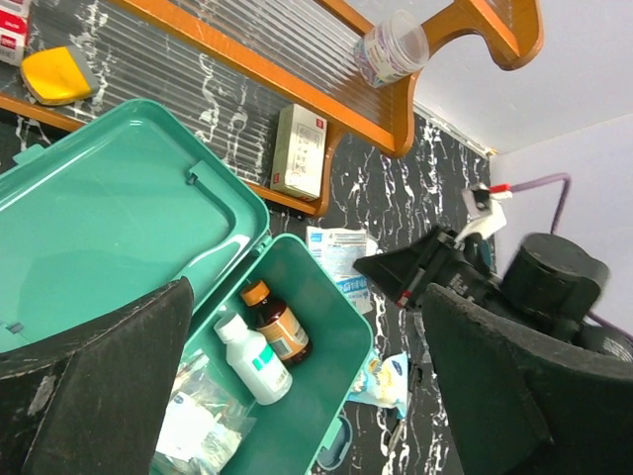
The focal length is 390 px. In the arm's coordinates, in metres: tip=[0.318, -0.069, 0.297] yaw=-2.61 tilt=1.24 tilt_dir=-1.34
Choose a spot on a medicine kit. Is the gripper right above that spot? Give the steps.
Medicine kit: at (126, 208)
Going straight down, the gripper lands at: (109, 317)
Gap right in the picture: about -0.017 m (measured in the arm's xy plane; from this camera angle, the point appears right of the landing spot)
Gap up in the picture: about 0.082 m
Picture right, in the arm's axes = (cos(yaw), sin(yaw)) = (cos(-2.61), sin(-2.61)) = (-0.862, -0.507)
Picture up, in the arm's axes = (-sin(yaw), cos(yaw)) = (0.507, -0.862)
Move = gap right * picture right + gap up * picture up = -0.017 * (-0.862, -0.507) + 0.082 * (0.507, -0.862) = (0.056, -0.062) m
Target = tip + move = (0.318, -0.069) + (0.056, -0.062) = (0.374, -0.131) m
Distance to move = sqrt(0.056^2 + (-0.062)^2) = 0.084 m
Lined up (within 0.02 m)? 0.084 >= 0.02, so no
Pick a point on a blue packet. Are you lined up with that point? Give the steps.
Blue packet: at (381, 385)
Going straight down, the gripper lands at: (109, 317)
Gap right in the picture: about 0.347 m
Gap up in the picture: about -0.077 m
Picture right, in the arm's axes = (cos(yaw), sin(yaw)) = (cos(-2.61), sin(-2.61)) = (-0.862, -0.507)
Picture up, in the arm's axes = (-sin(yaw), cos(yaw)) = (0.507, -0.862)
Move = gap right * picture right + gap up * picture up = 0.347 * (-0.862, -0.507) + (-0.077) * (0.507, -0.862) = (-0.338, -0.110) m
Target = tip + move = (0.318, -0.069) + (-0.338, -0.110) = (-0.020, -0.179) m
Distance to move = sqrt((-0.338)^2 + (-0.110)^2) = 0.355 m
Lined up (within 0.02 m)? 0.355 >= 0.02, so no
